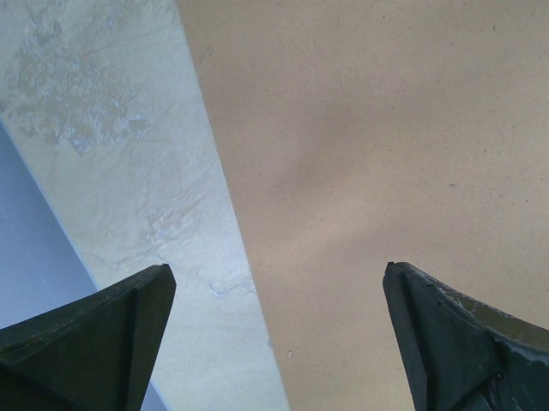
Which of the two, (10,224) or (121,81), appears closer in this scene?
(121,81)

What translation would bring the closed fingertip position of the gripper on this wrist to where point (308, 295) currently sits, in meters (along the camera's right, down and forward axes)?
(0.023, 0.042, 0.130)

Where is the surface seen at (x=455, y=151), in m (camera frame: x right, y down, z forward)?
(0.113, -0.034, 0.223)

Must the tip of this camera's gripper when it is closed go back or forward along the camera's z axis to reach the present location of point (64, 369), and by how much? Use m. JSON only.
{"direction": "back", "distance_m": 0.063}

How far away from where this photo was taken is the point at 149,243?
306 mm

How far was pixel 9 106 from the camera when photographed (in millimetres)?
307

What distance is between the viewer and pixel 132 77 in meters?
0.271

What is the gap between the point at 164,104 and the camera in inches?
10.60

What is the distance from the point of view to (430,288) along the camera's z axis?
4.29 inches

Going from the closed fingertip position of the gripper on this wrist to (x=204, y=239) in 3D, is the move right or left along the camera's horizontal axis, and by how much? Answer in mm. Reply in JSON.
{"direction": "left", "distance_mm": 56}

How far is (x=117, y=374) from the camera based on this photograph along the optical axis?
4.26 inches

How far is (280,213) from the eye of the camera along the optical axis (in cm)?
26.6

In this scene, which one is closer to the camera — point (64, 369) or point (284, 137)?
point (64, 369)

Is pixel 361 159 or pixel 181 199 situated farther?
pixel 181 199

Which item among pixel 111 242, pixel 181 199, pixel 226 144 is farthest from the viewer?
pixel 111 242

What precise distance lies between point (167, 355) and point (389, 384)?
0.630 ft

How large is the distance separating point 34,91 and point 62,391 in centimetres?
28.5

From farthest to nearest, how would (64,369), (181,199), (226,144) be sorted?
(181,199), (226,144), (64,369)

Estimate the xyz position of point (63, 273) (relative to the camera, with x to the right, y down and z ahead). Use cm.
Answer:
(-18.6, 6.1, 33.8)

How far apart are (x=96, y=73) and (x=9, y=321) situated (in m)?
0.206

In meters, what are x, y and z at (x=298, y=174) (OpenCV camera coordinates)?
(0.017, -0.022, 0.255)

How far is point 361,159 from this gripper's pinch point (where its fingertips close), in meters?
0.121

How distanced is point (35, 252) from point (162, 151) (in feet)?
0.536

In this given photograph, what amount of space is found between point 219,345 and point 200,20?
250mm

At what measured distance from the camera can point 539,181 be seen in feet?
0.701

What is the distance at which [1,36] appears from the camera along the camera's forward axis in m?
0.292

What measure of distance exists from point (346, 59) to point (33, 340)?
21.3cm
